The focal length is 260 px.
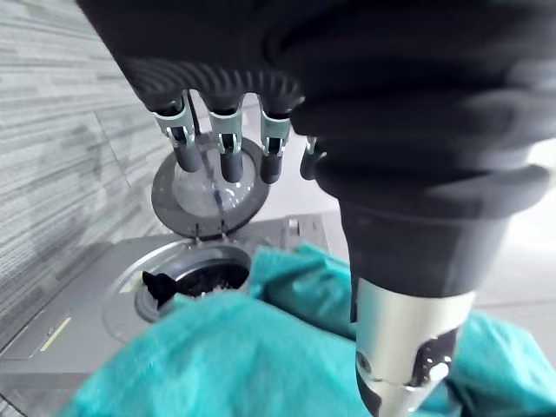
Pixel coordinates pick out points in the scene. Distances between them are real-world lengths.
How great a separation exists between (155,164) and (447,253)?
1.300m

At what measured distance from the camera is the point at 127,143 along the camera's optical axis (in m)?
1.022

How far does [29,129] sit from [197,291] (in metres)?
0.608

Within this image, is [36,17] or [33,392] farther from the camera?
[36,17]

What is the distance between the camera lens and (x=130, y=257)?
0.830m

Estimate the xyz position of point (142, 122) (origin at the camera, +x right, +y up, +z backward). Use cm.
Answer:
(-60.8, 40.4, -112.5)

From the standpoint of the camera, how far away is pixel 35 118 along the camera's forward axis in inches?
27.46

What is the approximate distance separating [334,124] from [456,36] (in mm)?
23

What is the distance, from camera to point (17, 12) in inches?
26.17

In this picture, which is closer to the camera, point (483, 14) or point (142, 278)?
point (483, 14)

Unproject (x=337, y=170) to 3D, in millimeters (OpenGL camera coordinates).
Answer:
(12, 11, -60)

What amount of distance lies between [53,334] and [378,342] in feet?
2.536

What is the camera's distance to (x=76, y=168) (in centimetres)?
80.1

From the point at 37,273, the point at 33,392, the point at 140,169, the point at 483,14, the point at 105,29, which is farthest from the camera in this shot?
the point at 140,169

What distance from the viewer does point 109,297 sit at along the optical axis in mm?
666

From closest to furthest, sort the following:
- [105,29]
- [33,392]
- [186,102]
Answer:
[105,29]
[186,102]
[33,392]

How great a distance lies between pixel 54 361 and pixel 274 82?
2.333ft

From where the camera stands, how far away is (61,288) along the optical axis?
2.325 ft

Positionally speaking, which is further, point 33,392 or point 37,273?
point 37,273

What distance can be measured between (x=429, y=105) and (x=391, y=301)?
49 millimetres

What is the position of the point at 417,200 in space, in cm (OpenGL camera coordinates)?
(2.6, 0.3, -5.1)

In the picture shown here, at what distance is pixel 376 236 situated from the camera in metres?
0.063

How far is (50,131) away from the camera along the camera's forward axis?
2.414 ft
